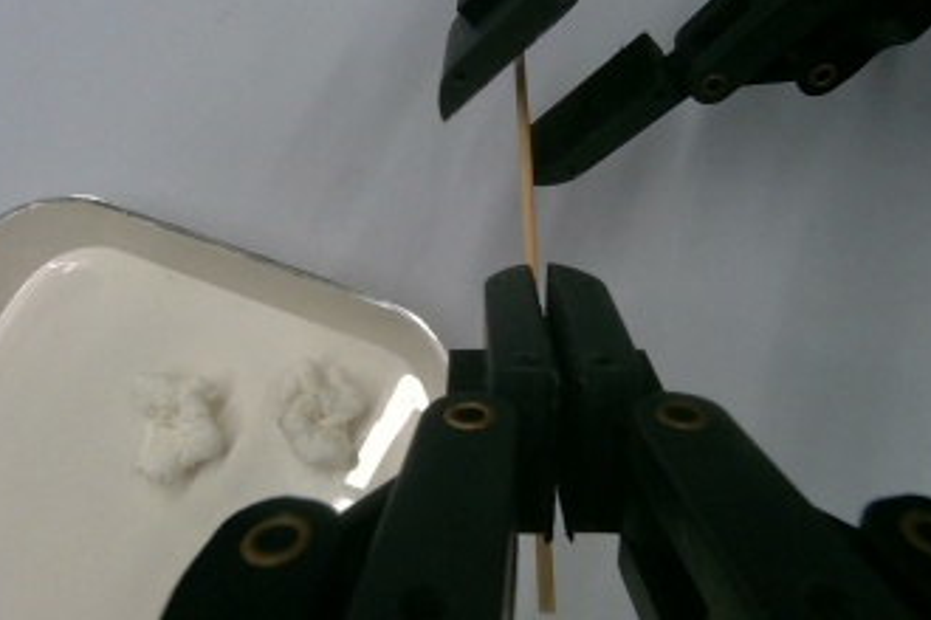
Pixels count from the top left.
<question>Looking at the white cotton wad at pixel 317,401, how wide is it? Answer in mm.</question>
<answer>20 millimeters</answer>
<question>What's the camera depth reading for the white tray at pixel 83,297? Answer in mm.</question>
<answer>180 millimeters</answer>
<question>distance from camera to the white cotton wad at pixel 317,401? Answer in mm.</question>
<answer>154 millimeters</answer>
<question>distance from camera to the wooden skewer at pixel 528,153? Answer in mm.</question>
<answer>154 millimeters</answer>
